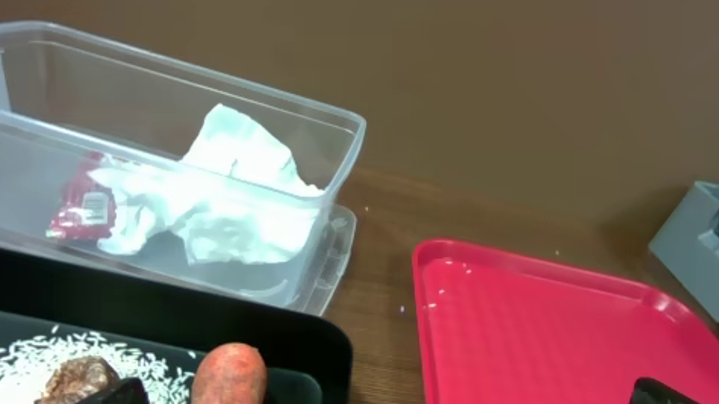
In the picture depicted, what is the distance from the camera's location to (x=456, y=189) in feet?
2.068

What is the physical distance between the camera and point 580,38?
0.534 metres

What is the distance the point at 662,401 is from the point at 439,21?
0.513 m

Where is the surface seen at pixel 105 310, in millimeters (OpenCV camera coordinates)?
(-151, 66, 299)

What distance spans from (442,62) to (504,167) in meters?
0.154

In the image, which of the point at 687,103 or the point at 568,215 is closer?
the point at 687,103

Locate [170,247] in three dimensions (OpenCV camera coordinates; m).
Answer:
(-0.132, 0.032, 0.352)

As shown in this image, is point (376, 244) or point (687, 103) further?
point (687, 103)

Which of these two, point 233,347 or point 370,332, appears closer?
point 233,347

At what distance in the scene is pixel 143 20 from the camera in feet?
1.840

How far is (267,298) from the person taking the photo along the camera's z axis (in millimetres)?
358

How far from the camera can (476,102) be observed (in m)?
0.576

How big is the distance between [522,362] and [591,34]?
0.372 metres

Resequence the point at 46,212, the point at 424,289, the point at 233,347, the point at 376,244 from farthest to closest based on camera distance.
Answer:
the point at 376,244, the point at 424,289, the point at 46,212, the point at 233,347

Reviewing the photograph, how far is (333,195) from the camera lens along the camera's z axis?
0.318 metres

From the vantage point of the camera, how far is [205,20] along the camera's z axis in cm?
55.6

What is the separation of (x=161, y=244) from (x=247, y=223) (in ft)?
0.245

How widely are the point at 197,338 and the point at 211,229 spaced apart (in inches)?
2.89

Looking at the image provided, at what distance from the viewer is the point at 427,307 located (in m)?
0.397

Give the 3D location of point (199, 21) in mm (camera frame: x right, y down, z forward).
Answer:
(-173, -195, 557)

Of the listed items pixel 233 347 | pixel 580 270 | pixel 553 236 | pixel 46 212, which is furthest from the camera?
pixel 553 236

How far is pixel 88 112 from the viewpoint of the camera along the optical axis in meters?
0.499

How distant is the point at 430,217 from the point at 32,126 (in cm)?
37.2
